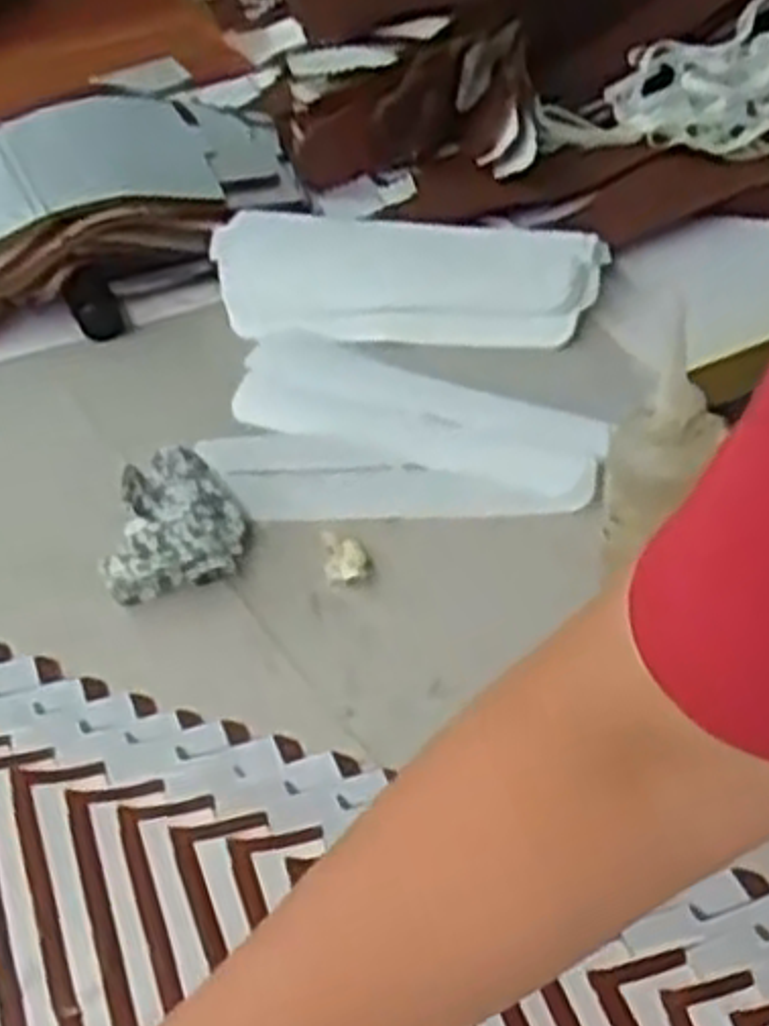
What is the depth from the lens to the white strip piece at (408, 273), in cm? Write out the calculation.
Edges: (217, 275), (600, 286)
Real span parallel to the image plane: about 23.8 cm
Span in the image = sqrt((600 - 217)^2 + (286 - 275)^2) = 383 px
Focal length: about 1330 px
Depth = focal length * real span / span in the image = 1330 * 23.8 / 383 = 82.6 cm
